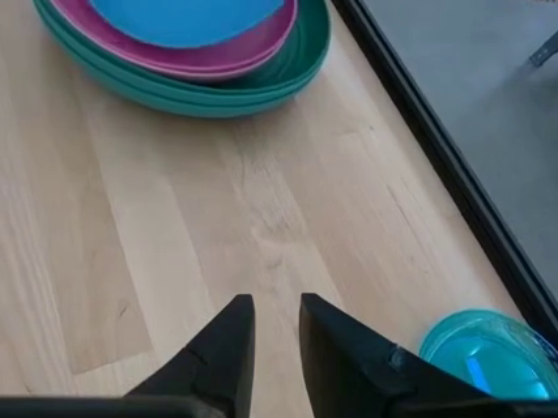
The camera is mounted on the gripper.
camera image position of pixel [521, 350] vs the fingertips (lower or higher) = lower
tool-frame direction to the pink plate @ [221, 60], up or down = up
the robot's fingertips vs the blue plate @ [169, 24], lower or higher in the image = lower
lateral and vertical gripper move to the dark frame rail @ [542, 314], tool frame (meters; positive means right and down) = (0.242, 0.123)
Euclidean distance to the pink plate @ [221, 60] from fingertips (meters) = 0.242
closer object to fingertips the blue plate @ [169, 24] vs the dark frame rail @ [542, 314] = blue plate
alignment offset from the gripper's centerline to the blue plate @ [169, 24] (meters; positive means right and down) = (-0.058, -0.094)
